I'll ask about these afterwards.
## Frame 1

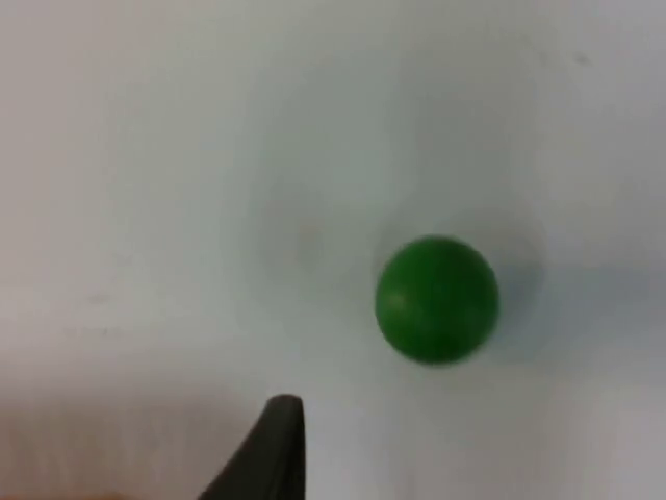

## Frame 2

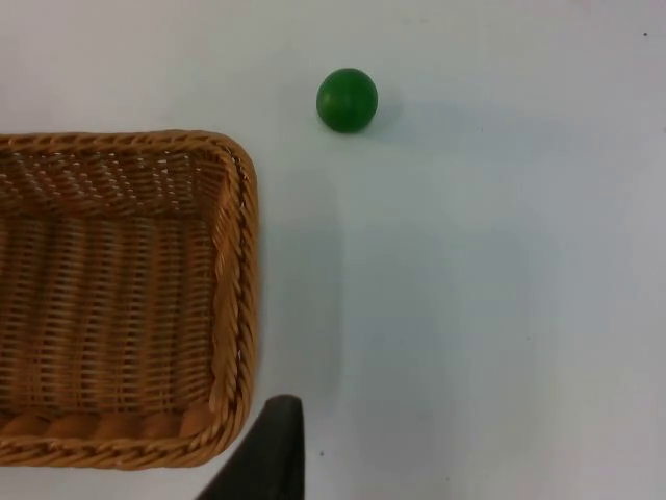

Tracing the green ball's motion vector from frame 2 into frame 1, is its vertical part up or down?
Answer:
down
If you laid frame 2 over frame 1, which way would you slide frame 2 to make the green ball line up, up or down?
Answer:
down
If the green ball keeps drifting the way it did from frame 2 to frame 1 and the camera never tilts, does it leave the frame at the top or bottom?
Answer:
bottom
